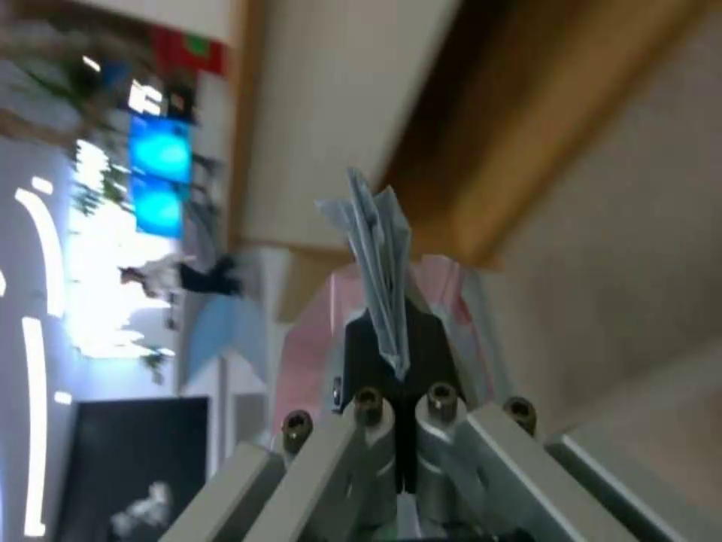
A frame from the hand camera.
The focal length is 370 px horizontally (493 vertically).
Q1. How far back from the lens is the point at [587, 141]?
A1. Depth: 0.462 meters.

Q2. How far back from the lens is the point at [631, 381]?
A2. Depth: 0.434 meters.

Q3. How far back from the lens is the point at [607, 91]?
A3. Depth: 0.410 meters.

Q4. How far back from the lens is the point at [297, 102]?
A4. Depth: 0.331 meters.

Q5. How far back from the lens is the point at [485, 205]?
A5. Depth: 0.584 meters.

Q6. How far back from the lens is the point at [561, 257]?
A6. Depth: 0.527 meters.

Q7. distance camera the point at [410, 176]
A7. Looks like 0.623 meters.

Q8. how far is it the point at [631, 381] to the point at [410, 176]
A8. They're about 0.377 meters apart.

